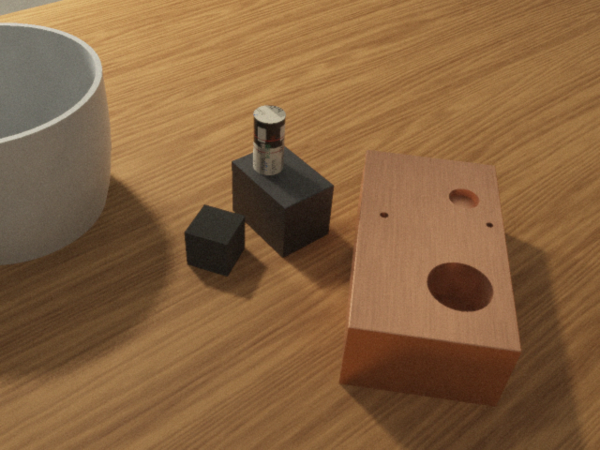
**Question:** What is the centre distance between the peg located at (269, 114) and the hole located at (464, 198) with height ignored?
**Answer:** 146 mm.

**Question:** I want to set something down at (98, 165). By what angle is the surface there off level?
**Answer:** 85°.

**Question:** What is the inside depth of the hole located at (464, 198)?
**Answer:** 6 mm.

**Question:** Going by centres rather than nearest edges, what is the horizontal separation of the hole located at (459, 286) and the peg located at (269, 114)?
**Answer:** 173 mm.

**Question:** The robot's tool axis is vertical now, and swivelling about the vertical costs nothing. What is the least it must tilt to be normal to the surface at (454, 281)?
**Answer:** 90°.

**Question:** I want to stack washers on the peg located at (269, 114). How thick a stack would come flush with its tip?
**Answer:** 46 mm.

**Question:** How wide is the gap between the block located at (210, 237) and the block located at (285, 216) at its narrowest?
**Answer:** 16 mm.

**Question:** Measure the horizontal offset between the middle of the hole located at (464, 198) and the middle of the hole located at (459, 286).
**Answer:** 87 mm.

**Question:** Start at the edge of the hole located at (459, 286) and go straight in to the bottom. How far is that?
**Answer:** 31 mm.

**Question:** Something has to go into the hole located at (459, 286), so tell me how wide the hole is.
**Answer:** 41 mm.

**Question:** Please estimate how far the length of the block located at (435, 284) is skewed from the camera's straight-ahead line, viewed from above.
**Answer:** 5°.

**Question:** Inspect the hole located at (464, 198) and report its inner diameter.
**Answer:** 22 mm.

